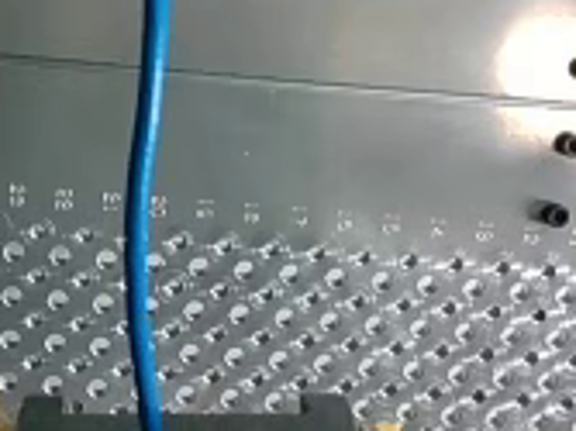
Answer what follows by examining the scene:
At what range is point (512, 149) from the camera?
45.1 centimetres

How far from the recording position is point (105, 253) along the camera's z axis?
44.4 cm

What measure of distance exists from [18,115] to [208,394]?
147 millimetres

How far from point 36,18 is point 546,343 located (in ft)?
0.852

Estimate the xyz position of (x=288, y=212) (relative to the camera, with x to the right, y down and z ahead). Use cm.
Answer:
(0.0, -0.1, 44.6)

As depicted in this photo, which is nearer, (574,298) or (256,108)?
(256,108)

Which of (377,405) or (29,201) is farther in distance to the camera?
(377,405)

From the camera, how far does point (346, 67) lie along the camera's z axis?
436 mm

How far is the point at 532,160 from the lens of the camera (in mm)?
453

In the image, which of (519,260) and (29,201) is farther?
(519,260)

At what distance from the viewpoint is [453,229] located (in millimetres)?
456

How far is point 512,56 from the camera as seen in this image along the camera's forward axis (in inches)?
17.43

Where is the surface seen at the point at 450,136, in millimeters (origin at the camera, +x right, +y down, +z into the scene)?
(66, -32, 447)

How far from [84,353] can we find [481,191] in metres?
0.184

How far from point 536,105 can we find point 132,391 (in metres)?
0.213

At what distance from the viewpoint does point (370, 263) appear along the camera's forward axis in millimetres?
455

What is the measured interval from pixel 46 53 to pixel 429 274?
0.187m

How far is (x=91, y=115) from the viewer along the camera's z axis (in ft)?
1.402

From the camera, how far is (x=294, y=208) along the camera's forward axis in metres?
0.446

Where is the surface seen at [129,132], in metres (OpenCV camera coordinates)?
(-0.065, -0.034, 0.429)

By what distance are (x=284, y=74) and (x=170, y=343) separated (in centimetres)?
12.5
